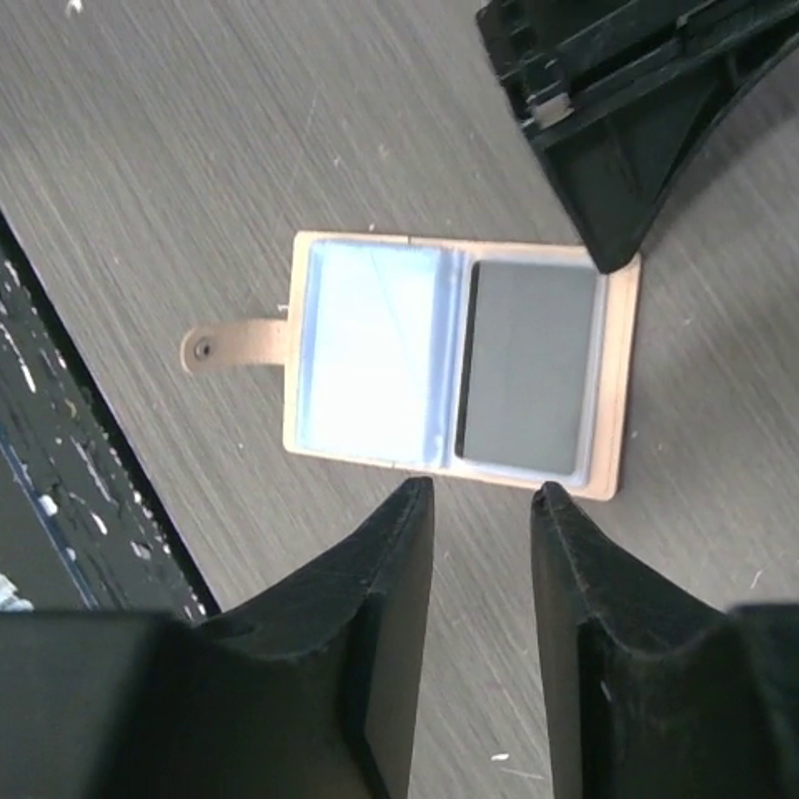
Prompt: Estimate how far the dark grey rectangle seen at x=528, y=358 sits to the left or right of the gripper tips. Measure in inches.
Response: right by 0.7 in

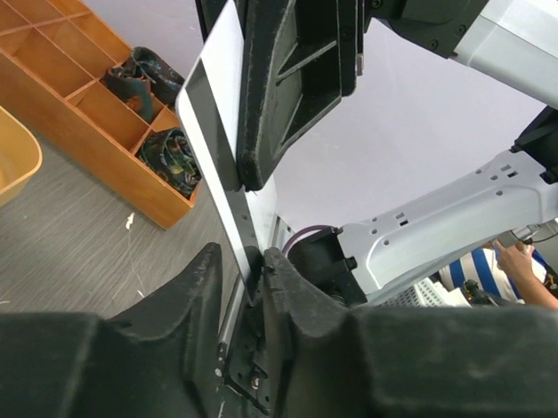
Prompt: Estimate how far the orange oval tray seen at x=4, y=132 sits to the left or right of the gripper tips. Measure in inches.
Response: left by 7.9 in

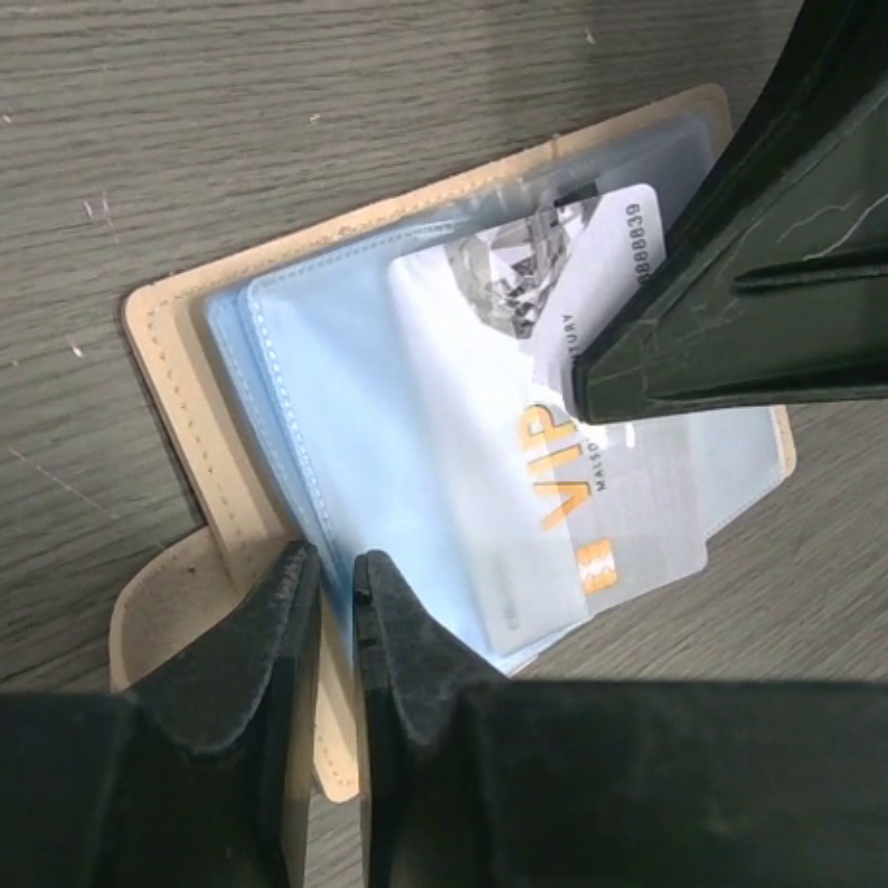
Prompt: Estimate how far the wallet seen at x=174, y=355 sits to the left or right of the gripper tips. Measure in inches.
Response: left by 1.0 in

